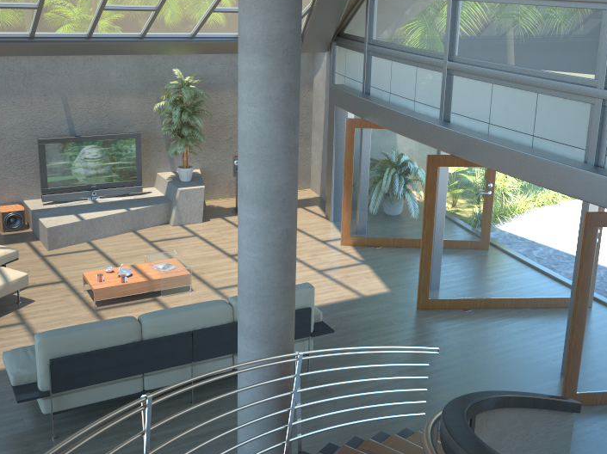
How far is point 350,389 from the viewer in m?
7.63

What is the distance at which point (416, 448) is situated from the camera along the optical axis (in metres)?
6.01

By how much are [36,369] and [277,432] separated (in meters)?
2.67

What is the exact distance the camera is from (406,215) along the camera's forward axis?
11.6 meters

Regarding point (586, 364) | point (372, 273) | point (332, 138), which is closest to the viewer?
point (586, 364)

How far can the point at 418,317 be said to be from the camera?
9275mm

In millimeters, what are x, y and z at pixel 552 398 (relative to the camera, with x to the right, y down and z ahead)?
(1716, 1185, 5228)

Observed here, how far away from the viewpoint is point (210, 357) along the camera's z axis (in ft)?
24.0

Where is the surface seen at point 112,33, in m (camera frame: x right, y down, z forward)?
(-2.73, -2.78, 11.02)

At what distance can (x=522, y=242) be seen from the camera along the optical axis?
9324 mm

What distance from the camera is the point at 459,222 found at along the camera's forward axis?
9.18m

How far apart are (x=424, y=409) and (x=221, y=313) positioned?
2.13 m

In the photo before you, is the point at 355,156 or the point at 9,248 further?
the point at 355,156

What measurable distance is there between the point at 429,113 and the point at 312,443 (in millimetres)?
4798

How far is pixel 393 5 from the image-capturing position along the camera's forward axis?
414 inches

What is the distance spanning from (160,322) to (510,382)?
141 inches

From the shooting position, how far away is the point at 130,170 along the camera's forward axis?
1266 centimetres

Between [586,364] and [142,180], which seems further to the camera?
[142,180]

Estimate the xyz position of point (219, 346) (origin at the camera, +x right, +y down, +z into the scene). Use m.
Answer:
(-0.79, 1.12, 7.31)

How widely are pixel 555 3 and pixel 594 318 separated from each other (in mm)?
3135

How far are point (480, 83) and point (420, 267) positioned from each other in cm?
233

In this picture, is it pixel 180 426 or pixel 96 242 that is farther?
pixel 96 242

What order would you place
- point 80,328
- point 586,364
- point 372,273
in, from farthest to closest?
1. point 372,273
2. point 586,364
3. point 80,328
